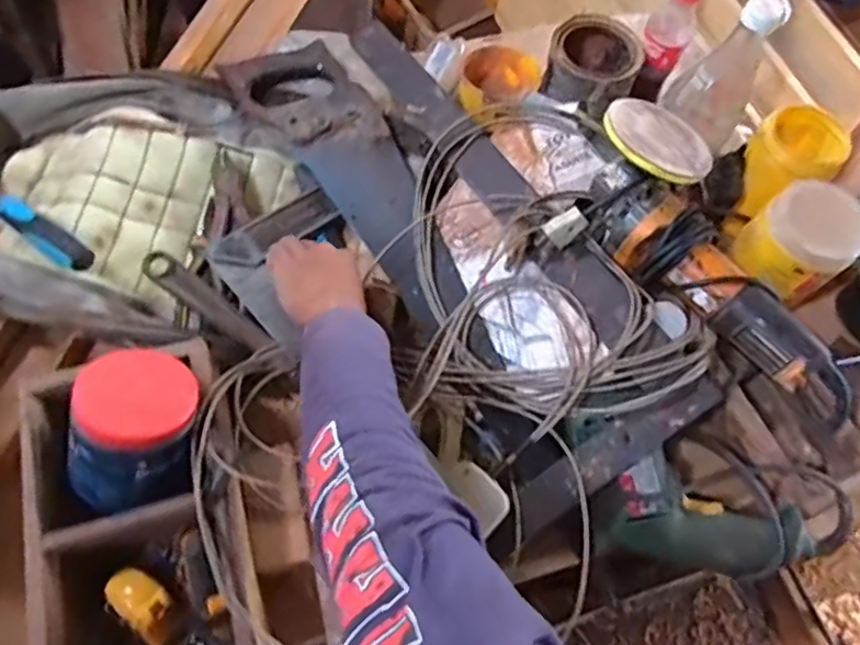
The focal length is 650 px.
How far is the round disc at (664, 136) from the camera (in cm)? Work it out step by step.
Endpoints: (605, 111), (708, 174)
Physical size ≈ 11.0 cm
Size in pixels = √((708 - 605)² + (174 - 111)²) = 121 px
Distance = focal length × physical size / size in pixels = 650 × 11.0 / 121 = 59.1 cm
